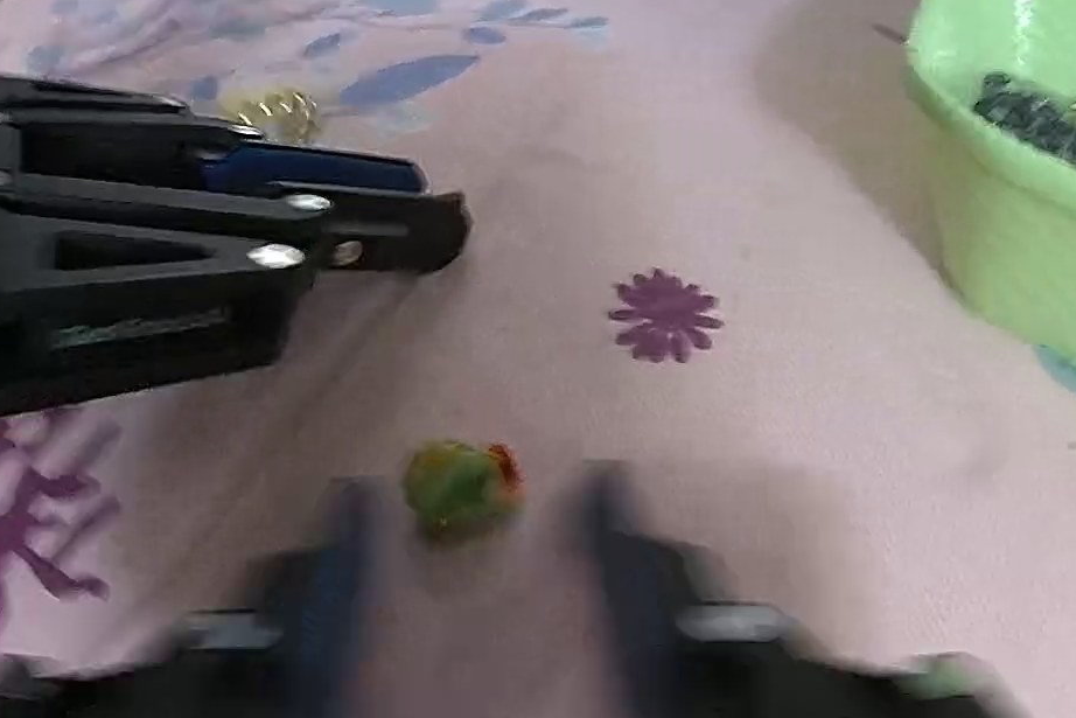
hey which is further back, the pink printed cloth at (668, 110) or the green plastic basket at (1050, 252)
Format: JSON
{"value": "pink printed cloth"}

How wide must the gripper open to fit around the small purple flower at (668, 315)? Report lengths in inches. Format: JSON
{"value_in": 0.9}

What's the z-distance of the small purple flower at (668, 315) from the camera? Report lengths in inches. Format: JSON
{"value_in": 6.0}

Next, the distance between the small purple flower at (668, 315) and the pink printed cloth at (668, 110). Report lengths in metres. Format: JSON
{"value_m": 0.086}

